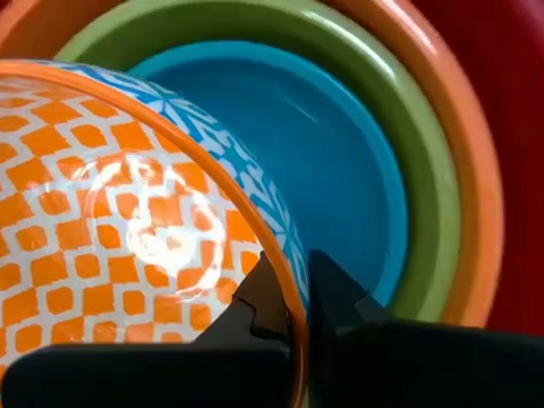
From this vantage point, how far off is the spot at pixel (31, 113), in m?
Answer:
Roughly 0.106 m from the viewpoint.
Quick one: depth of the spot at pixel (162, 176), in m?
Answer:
About 0.131 m from the camera.
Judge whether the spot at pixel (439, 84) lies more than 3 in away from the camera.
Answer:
yes
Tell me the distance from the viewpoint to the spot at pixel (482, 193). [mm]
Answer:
Close to 135 mm.
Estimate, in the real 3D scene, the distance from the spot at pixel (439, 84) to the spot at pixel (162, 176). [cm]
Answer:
Approximately 10.5 cm.
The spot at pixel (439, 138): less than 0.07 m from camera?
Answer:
no
